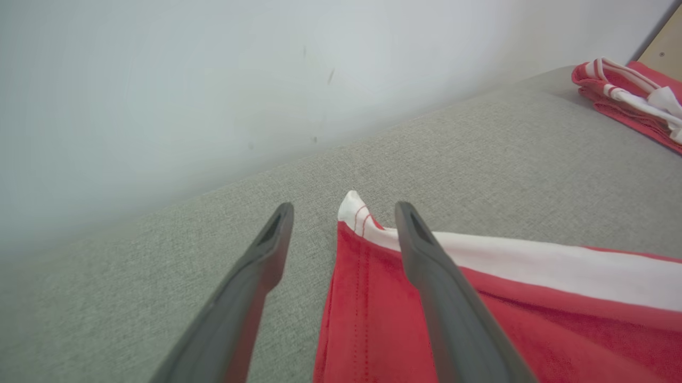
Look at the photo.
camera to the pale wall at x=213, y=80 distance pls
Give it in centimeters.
26.9
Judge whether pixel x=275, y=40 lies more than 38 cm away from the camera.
No.
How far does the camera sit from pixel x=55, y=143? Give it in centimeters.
23.2
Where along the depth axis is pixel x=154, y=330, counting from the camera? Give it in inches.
5.1
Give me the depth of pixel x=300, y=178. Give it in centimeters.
21.8
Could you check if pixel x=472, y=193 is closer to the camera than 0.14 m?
No.
